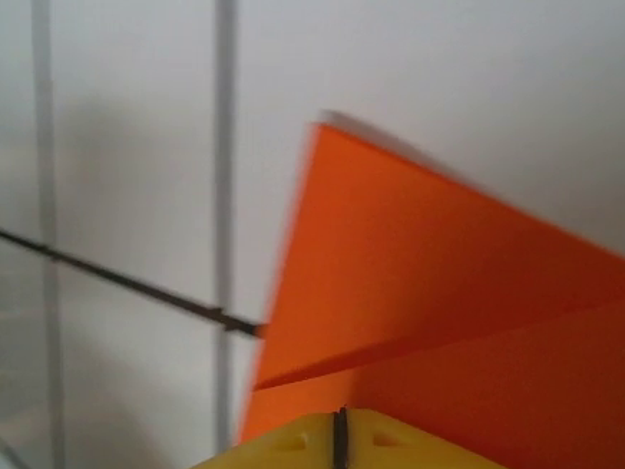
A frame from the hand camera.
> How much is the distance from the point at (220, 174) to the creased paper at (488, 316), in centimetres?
A string stretched from the point at (220, 174) to the creased paper at (488, 316) would measure 7.1 cm.
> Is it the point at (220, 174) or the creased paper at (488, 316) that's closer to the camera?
Of the two, the point at (220, 174) and the creased paper at (488, 316), the one nearest the camera is the creased paper at (488, 316).
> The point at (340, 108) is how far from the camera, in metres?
The point at (340, 108) has a depth from the camera of 0.102 m.
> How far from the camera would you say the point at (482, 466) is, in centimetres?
The depth of the point at (482, 466) is 7.0 cm.
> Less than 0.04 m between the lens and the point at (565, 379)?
no
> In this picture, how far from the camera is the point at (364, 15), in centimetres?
Looking through the camera, the point at (364, 15) is about 9.6 cm away.
